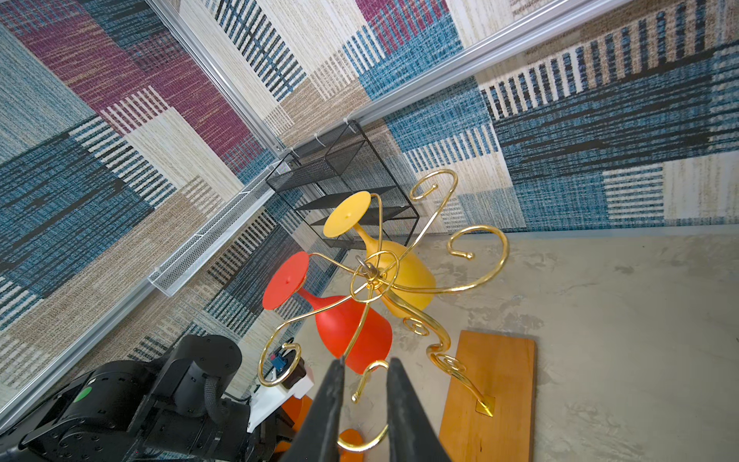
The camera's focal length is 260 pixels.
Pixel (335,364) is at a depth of 9.0 centimeters.
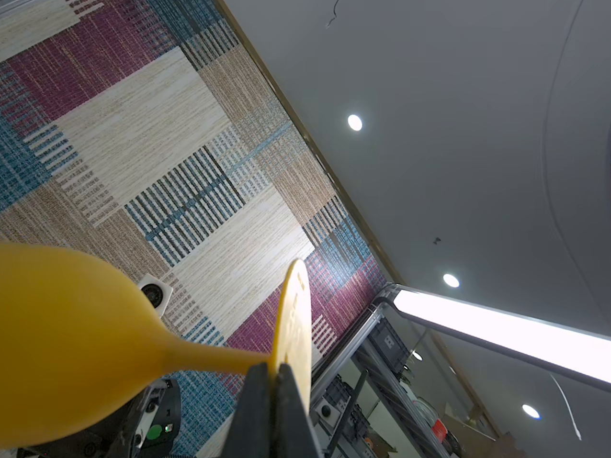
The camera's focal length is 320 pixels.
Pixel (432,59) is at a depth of 165.8 centimeters.
